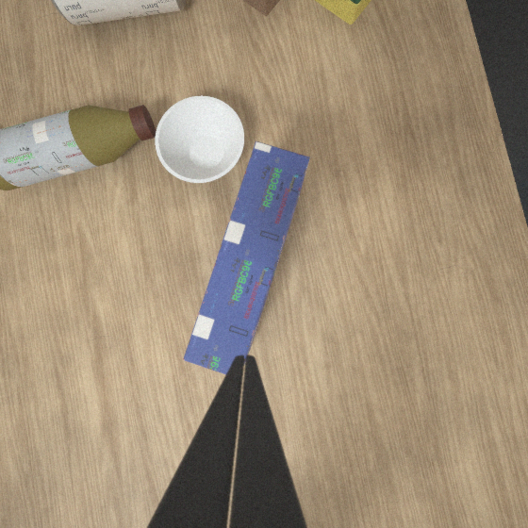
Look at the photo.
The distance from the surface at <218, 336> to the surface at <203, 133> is 8.5 inches.
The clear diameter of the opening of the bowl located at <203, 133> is 3.1 inches.
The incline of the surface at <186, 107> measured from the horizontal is 56°.
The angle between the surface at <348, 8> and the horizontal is 89°.
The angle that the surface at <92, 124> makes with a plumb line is 65°.
